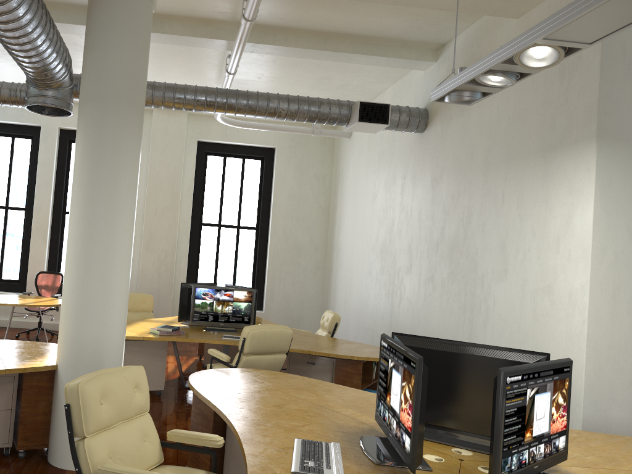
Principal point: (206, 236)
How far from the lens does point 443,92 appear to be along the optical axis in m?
3.73

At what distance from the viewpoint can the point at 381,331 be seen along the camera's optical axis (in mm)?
7867

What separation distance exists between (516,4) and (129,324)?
17.2 feet

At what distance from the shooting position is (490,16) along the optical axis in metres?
5.67

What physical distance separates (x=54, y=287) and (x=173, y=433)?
7.27m

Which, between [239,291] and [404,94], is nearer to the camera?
[239,291]

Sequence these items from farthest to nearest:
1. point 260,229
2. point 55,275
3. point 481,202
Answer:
point 260,229, point 55,275, point 481,202

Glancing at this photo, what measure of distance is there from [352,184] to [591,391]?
6.04 metres

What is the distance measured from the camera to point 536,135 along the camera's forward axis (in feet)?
15.7

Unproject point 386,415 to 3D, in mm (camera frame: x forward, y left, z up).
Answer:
(2892, -951, -941)

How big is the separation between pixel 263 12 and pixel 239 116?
462 centimetres

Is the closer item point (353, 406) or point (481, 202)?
point (353, 406)

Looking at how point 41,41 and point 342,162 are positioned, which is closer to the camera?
point 41,41

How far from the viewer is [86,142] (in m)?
4.16

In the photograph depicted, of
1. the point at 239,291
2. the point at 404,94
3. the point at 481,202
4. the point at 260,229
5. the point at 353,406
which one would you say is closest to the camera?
the point at 353,406

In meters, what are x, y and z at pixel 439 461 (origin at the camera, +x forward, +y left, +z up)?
(2.69, -1.14, -1.10)

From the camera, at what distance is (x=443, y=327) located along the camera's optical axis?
6.12 m

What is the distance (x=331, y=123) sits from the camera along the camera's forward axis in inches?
274

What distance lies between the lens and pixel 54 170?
10672 millimetres

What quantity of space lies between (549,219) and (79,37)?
5.90m

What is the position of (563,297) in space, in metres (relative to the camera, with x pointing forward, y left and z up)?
(4.30, -2.81, -0.47)

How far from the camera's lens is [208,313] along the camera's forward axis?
6.80 m

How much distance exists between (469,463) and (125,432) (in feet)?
5.68
